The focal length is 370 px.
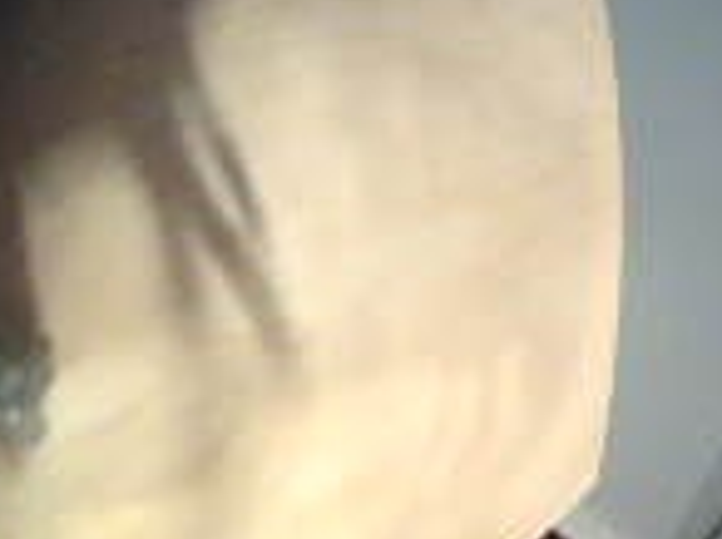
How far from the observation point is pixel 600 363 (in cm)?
14.9

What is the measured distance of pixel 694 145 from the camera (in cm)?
39.6

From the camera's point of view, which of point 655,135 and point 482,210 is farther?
point 655,135

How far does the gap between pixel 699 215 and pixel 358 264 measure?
626 millimetres

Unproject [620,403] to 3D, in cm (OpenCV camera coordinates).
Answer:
(62.9, 31.4, 72.5)

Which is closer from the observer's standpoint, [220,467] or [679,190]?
[220,467]

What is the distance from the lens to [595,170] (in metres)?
0.11

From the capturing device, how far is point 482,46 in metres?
0.08

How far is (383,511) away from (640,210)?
2.156ft

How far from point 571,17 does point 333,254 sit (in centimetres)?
9.9

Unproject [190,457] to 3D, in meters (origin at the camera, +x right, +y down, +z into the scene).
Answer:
(-0.040, 0.041, 0.075)

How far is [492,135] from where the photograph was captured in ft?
0.29

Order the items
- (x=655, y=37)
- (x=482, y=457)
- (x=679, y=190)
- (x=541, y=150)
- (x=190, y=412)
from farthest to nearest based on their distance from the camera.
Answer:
1. (x=679, y=190)
2. (x=655, y=37)
3. (x=482, y=457)
4. (x=541, y=150)
5. (x=190, y=412)

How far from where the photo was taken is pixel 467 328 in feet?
0.33

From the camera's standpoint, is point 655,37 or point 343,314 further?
point 655,37

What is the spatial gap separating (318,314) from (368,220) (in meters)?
0.02

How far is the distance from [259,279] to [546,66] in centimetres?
9.3

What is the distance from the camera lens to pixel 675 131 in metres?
0.42

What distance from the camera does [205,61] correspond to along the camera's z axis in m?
0.06

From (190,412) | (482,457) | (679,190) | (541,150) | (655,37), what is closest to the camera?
(190,412)

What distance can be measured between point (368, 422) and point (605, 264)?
0.11 meters

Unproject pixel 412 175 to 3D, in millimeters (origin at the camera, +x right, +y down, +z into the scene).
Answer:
(11, -21, 82)

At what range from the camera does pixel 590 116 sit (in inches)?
4.03
